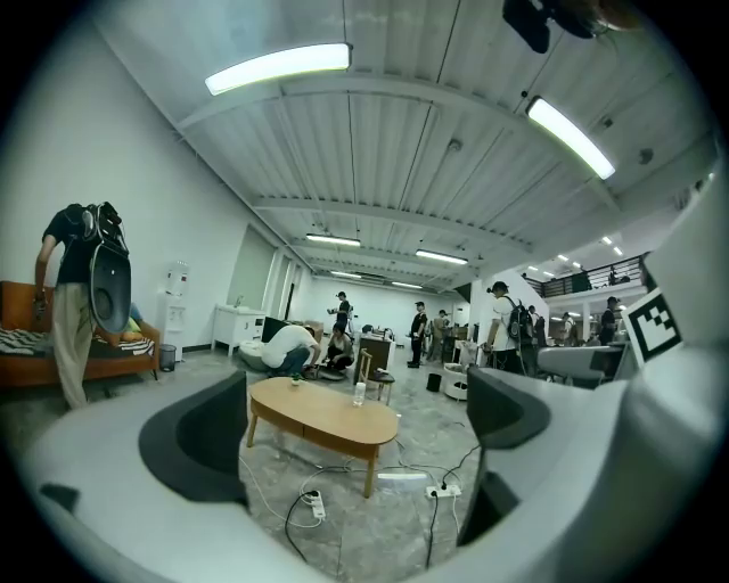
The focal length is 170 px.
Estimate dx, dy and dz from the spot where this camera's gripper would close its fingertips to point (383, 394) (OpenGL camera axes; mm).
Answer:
(266, -1493, -2133)

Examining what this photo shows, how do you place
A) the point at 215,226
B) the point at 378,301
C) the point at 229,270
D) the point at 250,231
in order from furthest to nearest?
the point at 378,301
the point at 250,231
the point at 229,270
the point at 215,226

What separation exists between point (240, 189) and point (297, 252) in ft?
8.438

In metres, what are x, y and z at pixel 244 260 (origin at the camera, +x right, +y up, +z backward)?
(-2.540, 0.589, -3.188)

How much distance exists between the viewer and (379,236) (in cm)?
381.2

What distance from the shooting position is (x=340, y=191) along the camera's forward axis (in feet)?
8.188

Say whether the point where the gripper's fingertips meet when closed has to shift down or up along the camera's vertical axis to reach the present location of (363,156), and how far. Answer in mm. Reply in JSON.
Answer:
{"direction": "up", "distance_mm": 1636}

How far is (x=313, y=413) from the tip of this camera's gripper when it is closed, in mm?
1068

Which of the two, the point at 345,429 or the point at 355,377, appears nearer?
the point at 345,429

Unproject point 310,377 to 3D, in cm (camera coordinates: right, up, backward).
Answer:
(-81.2, -135.3, -235.4)

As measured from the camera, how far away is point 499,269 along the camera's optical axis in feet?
11.848

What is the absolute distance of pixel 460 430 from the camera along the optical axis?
1.374 meters

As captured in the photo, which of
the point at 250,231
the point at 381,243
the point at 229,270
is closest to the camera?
the point at 229,270

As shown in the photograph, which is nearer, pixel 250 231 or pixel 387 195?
pixel 387 195

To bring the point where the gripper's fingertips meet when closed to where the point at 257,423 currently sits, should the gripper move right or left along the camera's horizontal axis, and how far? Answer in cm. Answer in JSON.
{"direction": "left", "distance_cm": 91.1}

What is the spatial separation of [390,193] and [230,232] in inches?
111.81

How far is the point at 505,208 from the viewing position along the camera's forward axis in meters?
2.002

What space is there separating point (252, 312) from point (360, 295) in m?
2.936

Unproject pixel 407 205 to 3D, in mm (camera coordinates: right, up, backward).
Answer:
(691, 1332, -2573)

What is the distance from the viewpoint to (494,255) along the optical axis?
3.411 m

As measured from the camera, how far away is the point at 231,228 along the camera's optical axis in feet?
8.430

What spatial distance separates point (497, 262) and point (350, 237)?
377.0cm

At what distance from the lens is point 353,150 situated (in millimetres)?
1707

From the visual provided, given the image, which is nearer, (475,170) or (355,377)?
(475,170)

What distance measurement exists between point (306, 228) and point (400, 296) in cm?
319.3

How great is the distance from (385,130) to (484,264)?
13.696 ft

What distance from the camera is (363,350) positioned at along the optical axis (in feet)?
6.506
